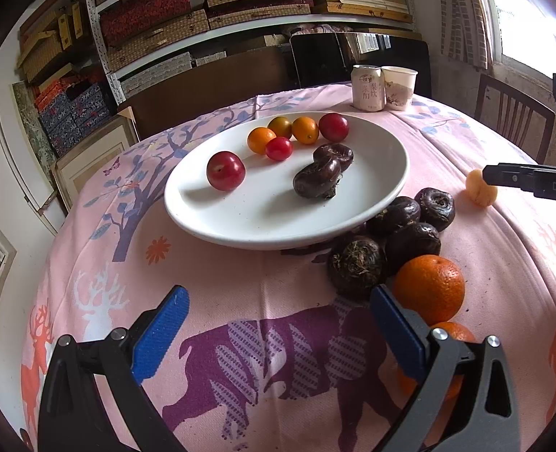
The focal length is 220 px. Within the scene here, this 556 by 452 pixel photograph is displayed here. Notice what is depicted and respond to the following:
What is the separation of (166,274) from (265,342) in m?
0.108

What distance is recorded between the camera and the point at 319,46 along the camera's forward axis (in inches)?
32.12

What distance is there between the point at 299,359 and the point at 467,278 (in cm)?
13.8

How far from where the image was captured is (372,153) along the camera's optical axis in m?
0.228

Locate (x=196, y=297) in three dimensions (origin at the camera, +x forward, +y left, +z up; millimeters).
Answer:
(158, 63, -55)

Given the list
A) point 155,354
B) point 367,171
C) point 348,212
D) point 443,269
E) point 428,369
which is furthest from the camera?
point 367,171

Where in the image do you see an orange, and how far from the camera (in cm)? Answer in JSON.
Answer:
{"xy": [429, 287], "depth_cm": 9.3}

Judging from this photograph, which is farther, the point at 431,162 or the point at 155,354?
the point at 431,162

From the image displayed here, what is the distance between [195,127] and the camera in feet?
1.427

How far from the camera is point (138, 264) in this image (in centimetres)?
19.2

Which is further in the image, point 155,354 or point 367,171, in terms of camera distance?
point 367,171

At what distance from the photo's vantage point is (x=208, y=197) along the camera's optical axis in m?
0.227

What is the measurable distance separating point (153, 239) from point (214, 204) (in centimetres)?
7.9

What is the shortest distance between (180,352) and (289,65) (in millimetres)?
1196

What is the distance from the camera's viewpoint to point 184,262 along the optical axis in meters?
0.183

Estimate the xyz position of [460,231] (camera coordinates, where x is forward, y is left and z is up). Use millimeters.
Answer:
(149, -162, -5)

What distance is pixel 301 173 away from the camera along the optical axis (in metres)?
0.183

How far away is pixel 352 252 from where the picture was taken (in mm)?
134
